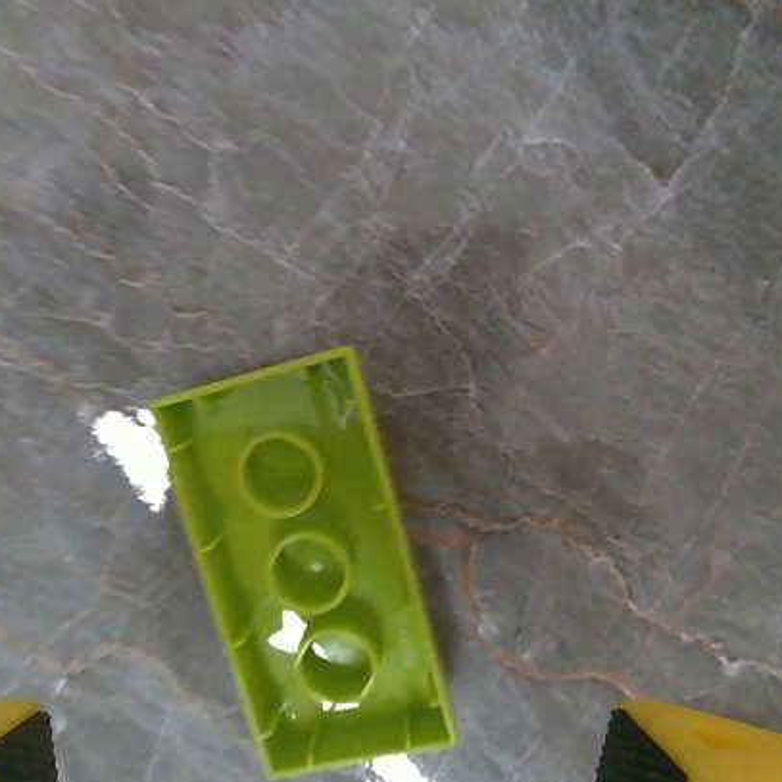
In the gripper's forward direction, the gap from the tips to the green lego at (287, 500) measures 3.3 cm.
The TCP must translate sideways to align with the green lego at (287, 500), by 0.6 cm to the left.
In image space, the end effector points at the green lego at (287, 500) after moving up.
